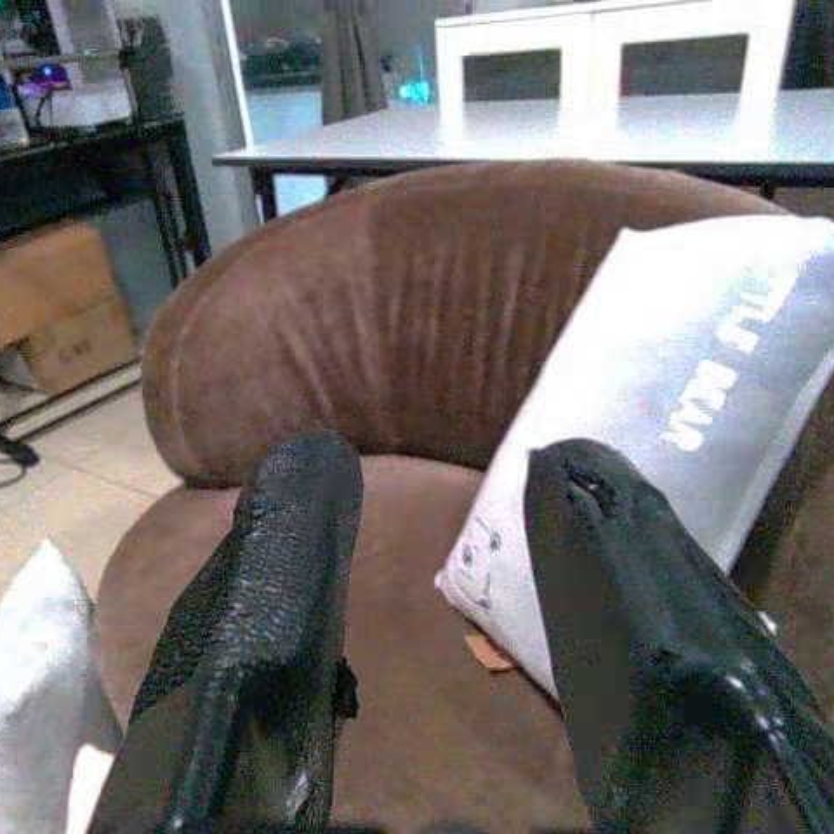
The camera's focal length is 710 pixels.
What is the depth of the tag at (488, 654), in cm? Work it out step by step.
Physical size ≈ 5.0 cm
Opposite edges: (466, 634), (506, 670)
Size in pixels = √((506 − 466)² + (670 − 634)²) = 54 px
Depth = focal length × physical size ÷ size in pixels = 710 × 5.0 ÷ 54 = 65.7 cm
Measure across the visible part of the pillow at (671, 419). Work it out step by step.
Physical size ≈ 21.4 cm
Opposite edges: (553, 349), (773, 479)
Size in pixels = √((773 − 553)² + (479 − 349)²) = 256 px
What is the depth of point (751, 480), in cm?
49.9
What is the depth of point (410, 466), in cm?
98.7
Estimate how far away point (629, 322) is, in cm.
58.0
